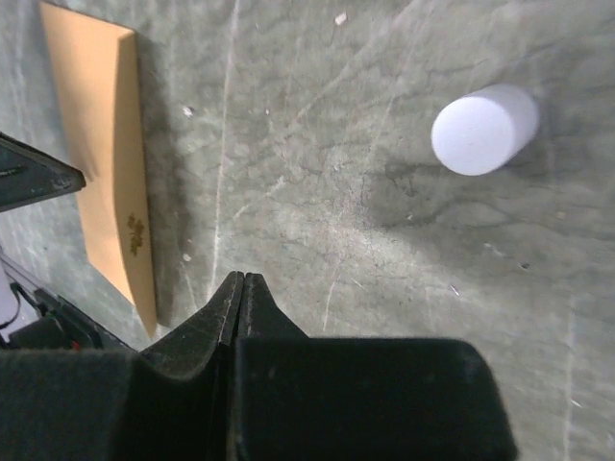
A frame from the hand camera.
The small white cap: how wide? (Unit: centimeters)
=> 1.9
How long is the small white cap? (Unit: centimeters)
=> 2.7
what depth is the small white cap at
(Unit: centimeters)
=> 9.8
